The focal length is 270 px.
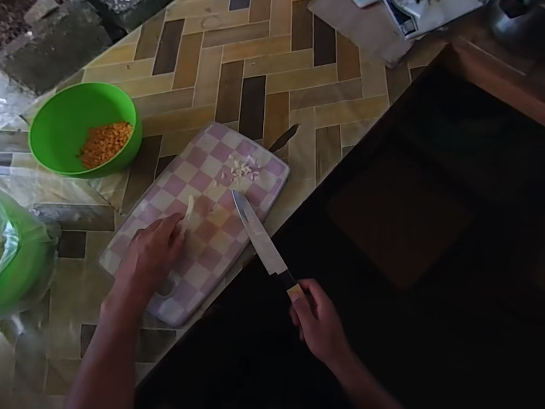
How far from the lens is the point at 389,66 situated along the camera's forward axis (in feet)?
2.00

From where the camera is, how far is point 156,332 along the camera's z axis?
0.46 m

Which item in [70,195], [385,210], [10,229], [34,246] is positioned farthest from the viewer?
[385,210]

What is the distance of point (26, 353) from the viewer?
1.456ft

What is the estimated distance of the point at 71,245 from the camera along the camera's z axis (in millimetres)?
505

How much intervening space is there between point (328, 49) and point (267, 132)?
26.2cm

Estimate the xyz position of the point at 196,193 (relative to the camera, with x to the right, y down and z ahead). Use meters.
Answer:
(-0.147, -0.021, 0.524)

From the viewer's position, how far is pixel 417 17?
23.94 inches

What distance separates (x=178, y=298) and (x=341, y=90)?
0.54 metres

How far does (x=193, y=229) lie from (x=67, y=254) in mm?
242

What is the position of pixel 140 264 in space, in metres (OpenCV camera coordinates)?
(-0.190, 0.086, 0.389)

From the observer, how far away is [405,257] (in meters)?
1.05

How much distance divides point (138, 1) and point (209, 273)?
231.4 centimetres

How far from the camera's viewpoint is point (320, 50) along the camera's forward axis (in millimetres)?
636

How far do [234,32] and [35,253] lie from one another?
61.8cm

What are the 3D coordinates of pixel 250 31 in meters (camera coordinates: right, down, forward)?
(-0.055, -0.424, 0.661)

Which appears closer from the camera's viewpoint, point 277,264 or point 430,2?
point 277,264

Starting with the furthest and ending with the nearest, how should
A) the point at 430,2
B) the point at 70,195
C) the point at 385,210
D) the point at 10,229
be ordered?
the point at 385,210 > the point at 430,2 > the point at 70,195 > the point at 10,229

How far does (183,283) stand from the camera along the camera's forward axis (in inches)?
18.53

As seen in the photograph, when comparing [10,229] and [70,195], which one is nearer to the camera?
[10,229]

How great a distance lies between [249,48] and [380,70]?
306mm

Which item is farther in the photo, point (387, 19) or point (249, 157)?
point (387, 19)

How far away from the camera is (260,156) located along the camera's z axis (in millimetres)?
534
